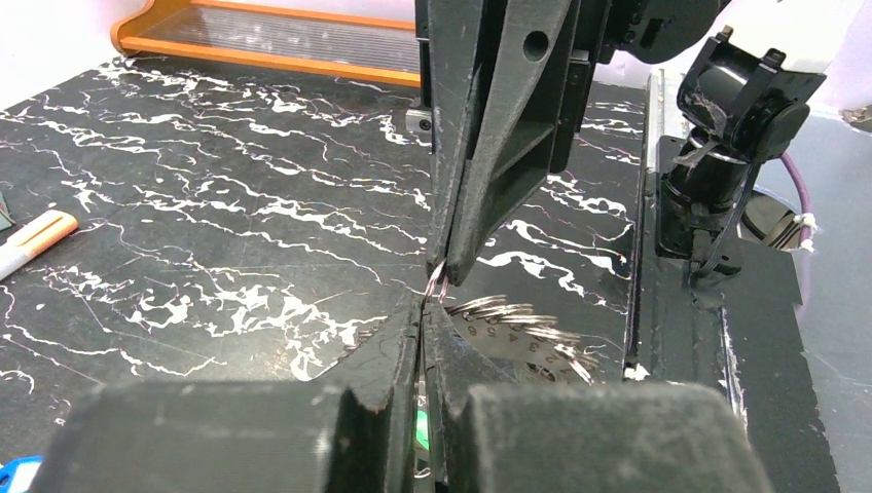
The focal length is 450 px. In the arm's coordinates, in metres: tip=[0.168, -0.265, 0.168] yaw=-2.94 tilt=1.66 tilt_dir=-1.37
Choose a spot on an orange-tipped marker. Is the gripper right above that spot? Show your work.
Orange-tipped marker: at (46, 230)
Going straight down, the gripper lands at: (410, 468)
Offset right in the image ≈ -0.304 m
Offset up in the image ≈ 0.174 m
Image right, in the arm's axes = (cos(yaw), sin(yaw)) = (cos(-2.94), sin(-2.94)) = (-0.980, -0.200)
Image up, in the arm's axes = (-sin(yaw), cos(yaw)) = (0.200, -0.980)
Move = offset right * image right + offset up * image up = -0.304 * (-0.980, -0.200) + 0.174 * (0.200, -0.980) = (0.333, -0.110) m
Target = tip + move = (0.168, -0.265) + (0.333, -0.110) = (0.501, -0.375) m
Length of the move = sqrt(0.333^2 + (-0.110)^2) = 0.351 m
Lined up (within 0.02 m)? 0.351 >= 0.02, so no
